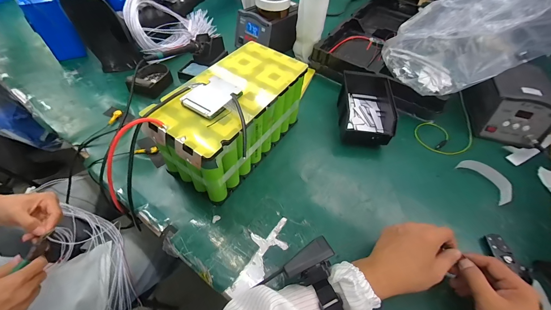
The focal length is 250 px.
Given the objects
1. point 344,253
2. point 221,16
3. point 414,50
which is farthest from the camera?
point 221,16

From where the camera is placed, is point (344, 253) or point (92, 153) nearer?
point (344, 253)

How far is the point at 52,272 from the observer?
1.609 ft

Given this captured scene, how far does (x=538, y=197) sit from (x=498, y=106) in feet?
0.647

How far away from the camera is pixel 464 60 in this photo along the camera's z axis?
0.580m

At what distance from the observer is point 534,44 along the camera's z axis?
1.932ft

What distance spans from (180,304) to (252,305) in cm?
74.5

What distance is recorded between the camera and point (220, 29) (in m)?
1.039

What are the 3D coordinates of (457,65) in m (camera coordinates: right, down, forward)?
(0.419, -0.206, 0.574)

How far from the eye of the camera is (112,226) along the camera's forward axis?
0.543 metres

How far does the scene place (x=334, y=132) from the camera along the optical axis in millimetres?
572

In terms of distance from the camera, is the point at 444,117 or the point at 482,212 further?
the point at 444,117

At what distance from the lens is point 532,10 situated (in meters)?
0.431

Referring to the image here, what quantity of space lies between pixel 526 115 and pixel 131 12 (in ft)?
3.056

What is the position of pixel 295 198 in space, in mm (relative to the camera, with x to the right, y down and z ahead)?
(37, 80, 456)

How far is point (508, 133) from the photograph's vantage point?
1.881 feet

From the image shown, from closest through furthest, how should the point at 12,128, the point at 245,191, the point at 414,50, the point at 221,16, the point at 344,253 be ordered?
the point at 344,253 → the point at 245,191 → the point at 414,50 → the point at 12,128 → the point at 221,16

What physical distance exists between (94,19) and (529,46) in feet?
3.525

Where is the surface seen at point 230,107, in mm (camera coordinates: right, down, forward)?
(-68, -71, 378)

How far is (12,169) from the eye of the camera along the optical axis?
42.60 inches

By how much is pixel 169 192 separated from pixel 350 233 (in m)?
0.363

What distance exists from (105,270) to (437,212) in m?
0.657

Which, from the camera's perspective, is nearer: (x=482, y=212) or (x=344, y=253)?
(x=344, y=253)
